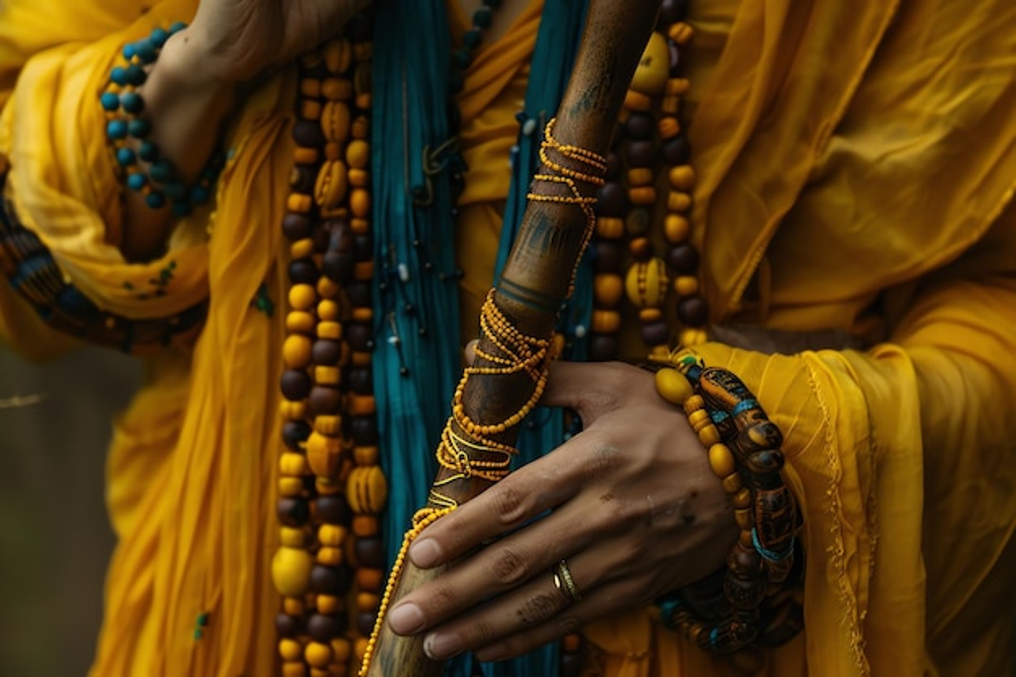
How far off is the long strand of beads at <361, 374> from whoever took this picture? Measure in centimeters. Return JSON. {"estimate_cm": 63.9}
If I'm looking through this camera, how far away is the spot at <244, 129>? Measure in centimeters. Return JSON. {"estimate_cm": 64.4}
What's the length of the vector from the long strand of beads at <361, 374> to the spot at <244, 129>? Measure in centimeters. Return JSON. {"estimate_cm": 9.6}
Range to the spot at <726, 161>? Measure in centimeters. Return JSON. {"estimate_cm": 62.0}
